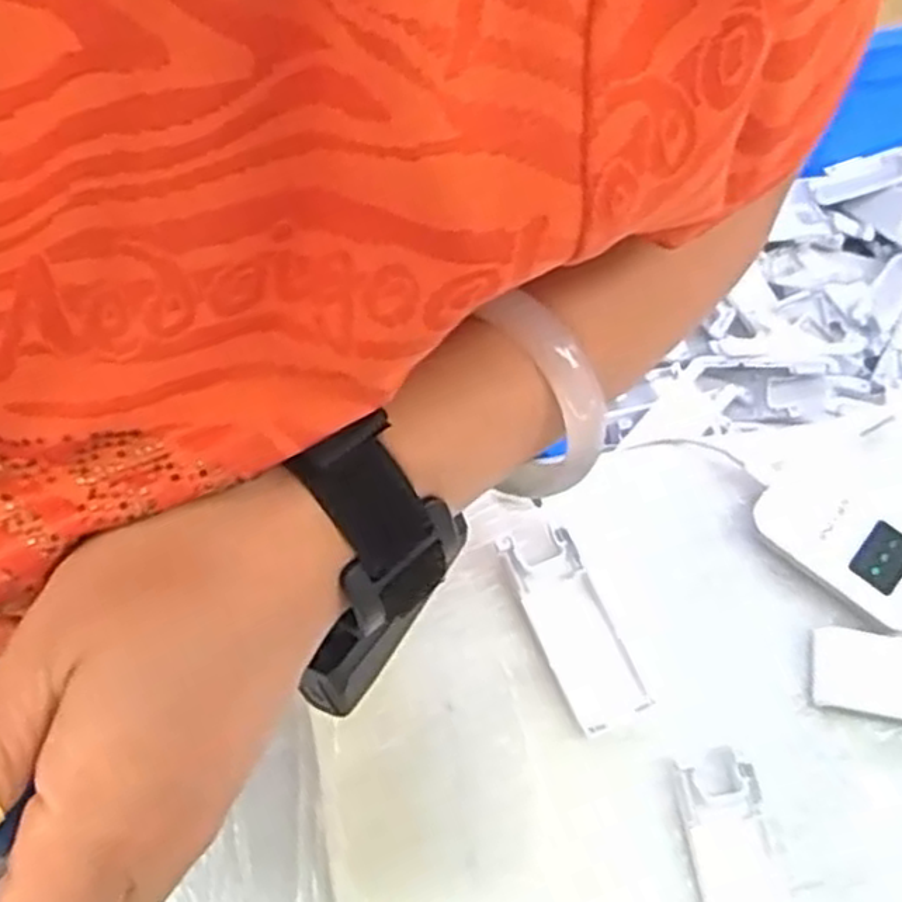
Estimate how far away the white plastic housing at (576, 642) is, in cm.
46.1
